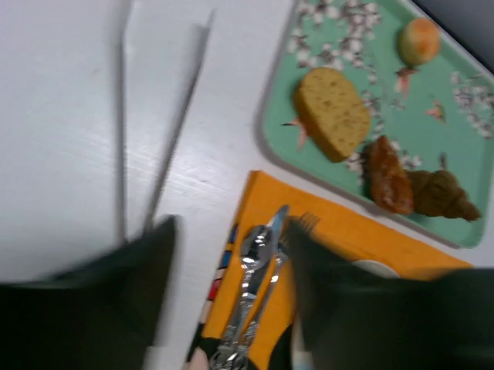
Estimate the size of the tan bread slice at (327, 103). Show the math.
Actual span ≈ 11.0 cm
Edges: (309, 72), (354, 149)
Span in pixels = sqrt((354 - 309)^2 + (149 - 72)^2) = 89 px
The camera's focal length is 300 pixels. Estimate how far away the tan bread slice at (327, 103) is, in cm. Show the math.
Depth = focal length * actual span / span in pixels = 300 * 11.0 / 89 = 37.1 cm
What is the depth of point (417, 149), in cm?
46.5
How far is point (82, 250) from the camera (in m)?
0.273
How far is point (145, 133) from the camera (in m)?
0.301
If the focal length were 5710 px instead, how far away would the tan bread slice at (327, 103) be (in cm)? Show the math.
Depth = focal length * actual span / span in pixels = 5710 * 11.0 / 89 = 705.7 cm
